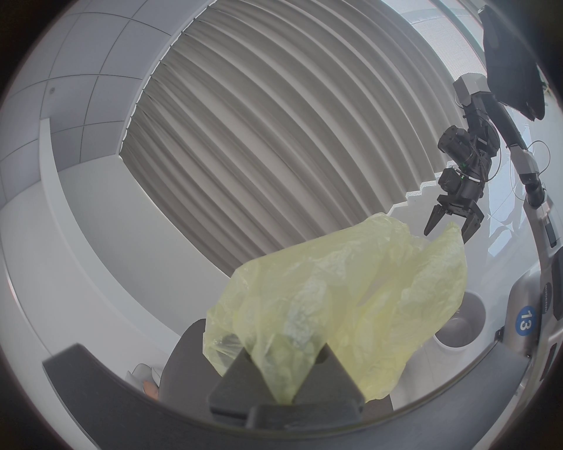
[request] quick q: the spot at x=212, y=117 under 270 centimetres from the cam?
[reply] Yep
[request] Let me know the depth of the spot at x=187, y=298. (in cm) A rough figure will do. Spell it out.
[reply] One hundred forty-five centimetres
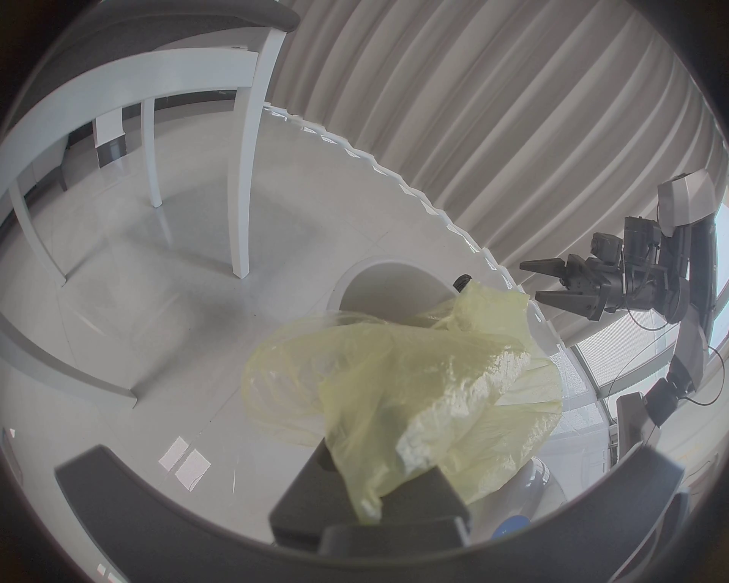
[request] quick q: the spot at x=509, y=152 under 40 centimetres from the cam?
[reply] Nope
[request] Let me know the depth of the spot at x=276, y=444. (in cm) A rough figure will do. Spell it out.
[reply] Twenty-six centimetres
